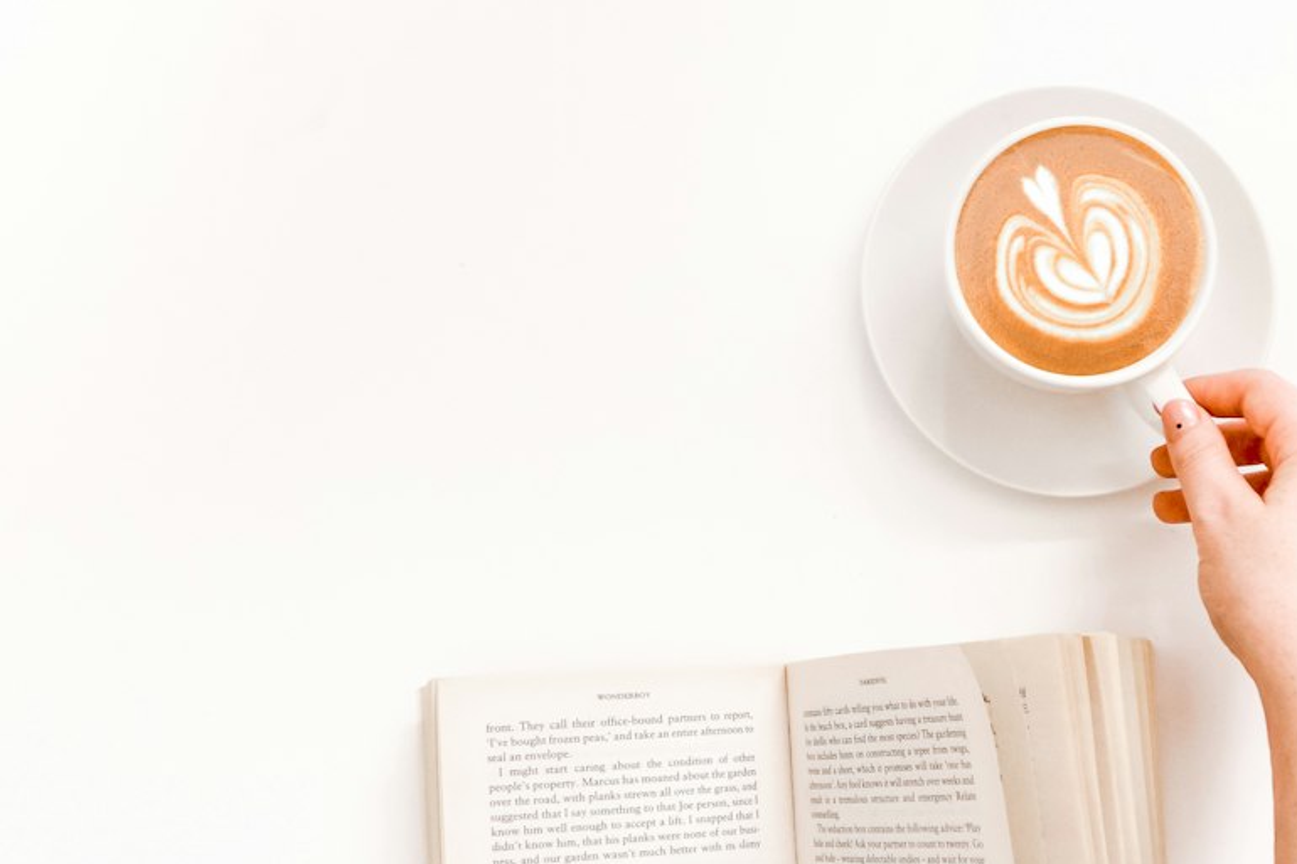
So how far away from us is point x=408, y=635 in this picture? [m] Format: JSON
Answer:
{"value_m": 0.752}
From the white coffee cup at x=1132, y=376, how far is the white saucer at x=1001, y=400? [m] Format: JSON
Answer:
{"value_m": 0.058}
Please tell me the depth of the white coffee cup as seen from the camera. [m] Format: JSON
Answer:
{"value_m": 0.722}
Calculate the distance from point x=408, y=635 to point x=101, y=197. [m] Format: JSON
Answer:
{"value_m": 0.185}
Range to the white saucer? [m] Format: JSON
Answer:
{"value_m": 0.764}
